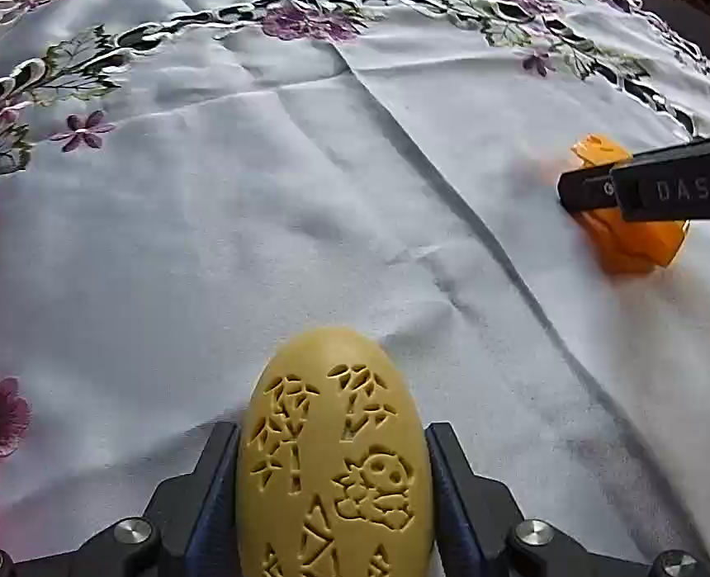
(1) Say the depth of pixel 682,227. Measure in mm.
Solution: 182 mm
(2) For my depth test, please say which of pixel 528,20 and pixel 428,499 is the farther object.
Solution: Pixel 528,20
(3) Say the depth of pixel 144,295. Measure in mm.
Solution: 150 mm
